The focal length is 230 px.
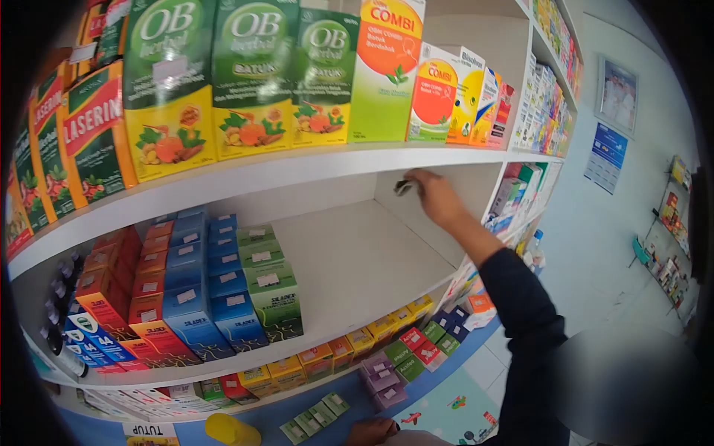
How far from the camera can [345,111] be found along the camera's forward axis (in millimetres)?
149

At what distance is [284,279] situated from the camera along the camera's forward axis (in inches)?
8.69

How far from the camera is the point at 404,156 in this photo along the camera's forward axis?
0.187 meters

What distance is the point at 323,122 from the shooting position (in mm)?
145

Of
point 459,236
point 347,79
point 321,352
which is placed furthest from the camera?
point 321,352

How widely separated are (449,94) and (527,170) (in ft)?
1.469

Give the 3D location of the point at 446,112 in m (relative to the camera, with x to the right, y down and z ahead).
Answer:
(0.088, -0.113, 0.196)

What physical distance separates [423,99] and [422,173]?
20.7cm

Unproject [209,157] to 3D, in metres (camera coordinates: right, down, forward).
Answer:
(-0.091, -0.042, 0.114)

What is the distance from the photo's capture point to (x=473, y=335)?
570 mm

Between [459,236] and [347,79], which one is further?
[459,236]

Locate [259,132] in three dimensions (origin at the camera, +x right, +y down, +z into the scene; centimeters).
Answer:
(-6.2, -5.9, 12.5)

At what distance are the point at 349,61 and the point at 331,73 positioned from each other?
17 mm

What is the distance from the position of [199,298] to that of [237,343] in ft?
0.284

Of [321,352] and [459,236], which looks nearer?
[459,236]

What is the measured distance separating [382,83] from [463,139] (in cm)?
12.9

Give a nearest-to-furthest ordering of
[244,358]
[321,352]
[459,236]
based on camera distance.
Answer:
[244,358] → [459,236] → [321,352]

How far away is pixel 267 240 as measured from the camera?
0.263 metres

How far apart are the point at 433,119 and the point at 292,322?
0.277m

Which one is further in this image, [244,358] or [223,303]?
[244,358]

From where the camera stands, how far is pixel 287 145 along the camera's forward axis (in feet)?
0.464

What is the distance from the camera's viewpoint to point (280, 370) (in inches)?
13.16

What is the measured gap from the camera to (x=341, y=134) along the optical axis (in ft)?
0.523
